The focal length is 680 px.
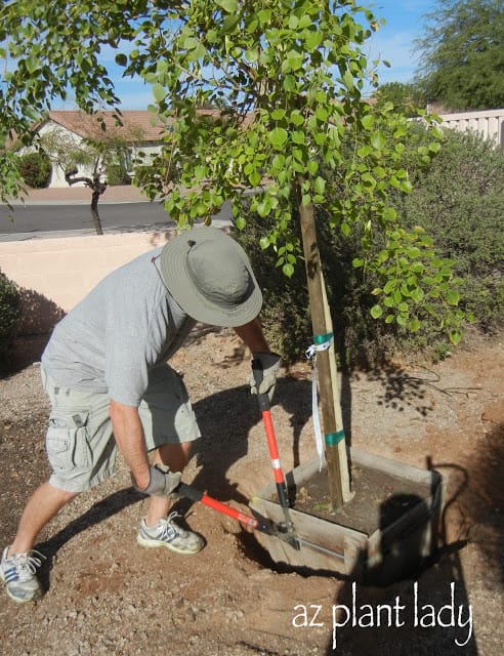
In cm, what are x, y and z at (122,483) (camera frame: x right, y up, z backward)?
(-84, -101, -440)

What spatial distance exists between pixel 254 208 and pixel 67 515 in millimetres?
2315

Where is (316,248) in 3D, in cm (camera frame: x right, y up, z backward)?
(30, 38, -321)

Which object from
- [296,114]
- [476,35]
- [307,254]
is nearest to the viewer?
[296,114]

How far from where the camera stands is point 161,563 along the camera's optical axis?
3465 mm

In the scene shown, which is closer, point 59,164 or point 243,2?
point 243,2

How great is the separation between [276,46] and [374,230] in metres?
3.28

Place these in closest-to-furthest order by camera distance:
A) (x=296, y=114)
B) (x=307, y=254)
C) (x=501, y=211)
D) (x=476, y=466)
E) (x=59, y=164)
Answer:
(x=296, y=114) → (x=307, y=254) → (x=476, y=466) → (x=501, y=211) → (x=59, y=164)

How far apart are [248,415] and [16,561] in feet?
7.59

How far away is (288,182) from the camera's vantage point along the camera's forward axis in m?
2.63

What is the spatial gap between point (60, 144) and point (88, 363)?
10.0 m

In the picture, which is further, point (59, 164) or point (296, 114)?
point (59, 164)

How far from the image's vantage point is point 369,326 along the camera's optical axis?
5.82 m

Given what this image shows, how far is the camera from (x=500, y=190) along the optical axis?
20.4 ft

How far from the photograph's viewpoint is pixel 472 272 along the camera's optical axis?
19.7ft

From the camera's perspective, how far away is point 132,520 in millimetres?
3881

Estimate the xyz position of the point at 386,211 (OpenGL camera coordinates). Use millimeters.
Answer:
(616, 531, -3086)

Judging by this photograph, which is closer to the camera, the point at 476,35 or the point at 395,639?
the point at 395,639

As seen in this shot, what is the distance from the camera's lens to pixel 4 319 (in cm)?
668

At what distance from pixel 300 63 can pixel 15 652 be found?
106 inches

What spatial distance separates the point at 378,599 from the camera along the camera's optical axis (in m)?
3.00

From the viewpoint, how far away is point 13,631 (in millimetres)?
3037

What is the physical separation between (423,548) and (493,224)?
323cm
